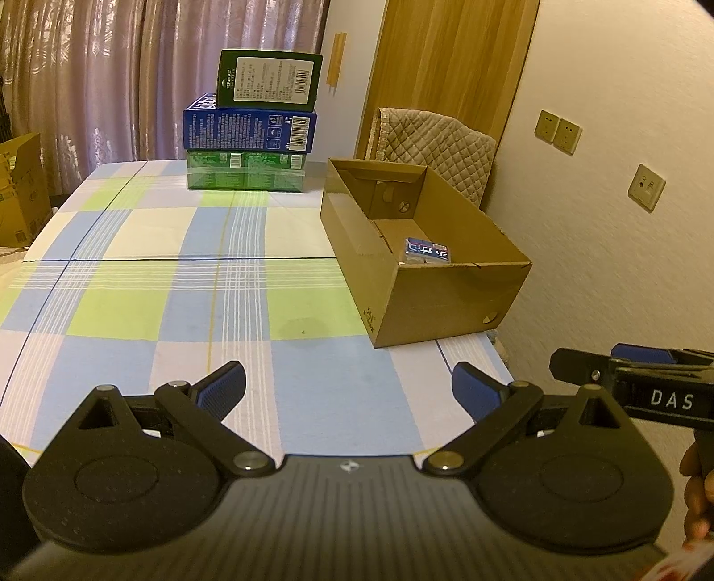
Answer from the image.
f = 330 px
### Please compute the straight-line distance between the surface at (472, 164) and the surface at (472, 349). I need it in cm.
71.2

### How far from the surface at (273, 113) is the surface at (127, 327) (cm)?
47.9

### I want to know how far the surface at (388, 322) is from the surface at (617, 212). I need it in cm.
68.4

